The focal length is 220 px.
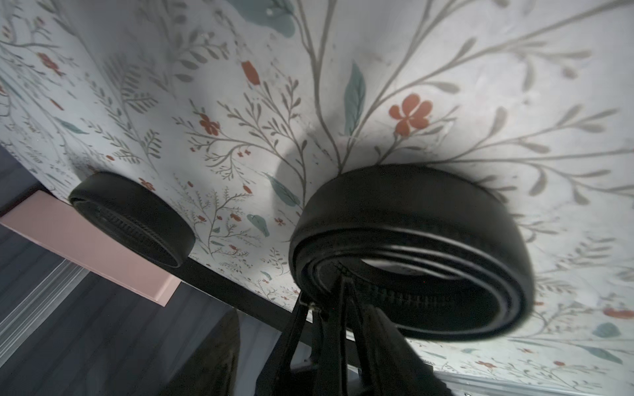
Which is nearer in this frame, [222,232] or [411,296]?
[411,296]

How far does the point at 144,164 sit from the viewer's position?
0.664 ft

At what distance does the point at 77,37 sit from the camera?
123mm

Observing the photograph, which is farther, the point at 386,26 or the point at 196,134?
the point at 196,134

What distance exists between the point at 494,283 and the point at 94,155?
1.090ft

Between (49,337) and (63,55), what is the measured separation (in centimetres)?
69.6

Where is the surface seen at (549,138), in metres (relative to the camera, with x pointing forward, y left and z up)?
(0.078, -0.085, 0.018)

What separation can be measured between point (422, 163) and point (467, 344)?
234mm

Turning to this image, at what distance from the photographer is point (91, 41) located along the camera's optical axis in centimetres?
12.2

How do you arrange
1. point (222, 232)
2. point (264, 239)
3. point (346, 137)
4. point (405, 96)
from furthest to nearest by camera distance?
point (222, 232) → point (264, 239) → point (346, 137) → point (405, 96)

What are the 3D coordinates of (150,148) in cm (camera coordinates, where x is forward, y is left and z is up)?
(17.9, 12.6, 3.4)

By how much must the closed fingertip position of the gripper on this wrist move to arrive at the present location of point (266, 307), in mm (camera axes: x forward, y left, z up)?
(312, 76, -142)

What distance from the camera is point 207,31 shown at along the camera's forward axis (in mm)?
95

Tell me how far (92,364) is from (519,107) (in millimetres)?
820

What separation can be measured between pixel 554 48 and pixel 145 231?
0.301 metres

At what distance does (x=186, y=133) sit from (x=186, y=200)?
0.099 m

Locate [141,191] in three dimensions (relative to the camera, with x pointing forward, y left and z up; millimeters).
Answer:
(237, 177, 2)

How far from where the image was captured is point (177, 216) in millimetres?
261

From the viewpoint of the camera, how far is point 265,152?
13.5cm

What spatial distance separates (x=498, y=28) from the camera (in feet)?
0.208

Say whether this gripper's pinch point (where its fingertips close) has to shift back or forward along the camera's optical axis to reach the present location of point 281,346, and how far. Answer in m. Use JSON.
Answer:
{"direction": "forward", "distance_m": 0.049}

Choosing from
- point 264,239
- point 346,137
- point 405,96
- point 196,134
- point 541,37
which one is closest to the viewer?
point 541,37

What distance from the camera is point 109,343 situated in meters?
0.538

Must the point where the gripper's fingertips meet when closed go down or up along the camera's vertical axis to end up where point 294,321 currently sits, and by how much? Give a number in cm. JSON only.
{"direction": "down", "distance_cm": 3.2}

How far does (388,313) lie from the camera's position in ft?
0.530

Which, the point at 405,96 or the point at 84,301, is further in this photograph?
the point at 84,301

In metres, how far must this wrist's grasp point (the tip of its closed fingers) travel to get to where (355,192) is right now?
0.056
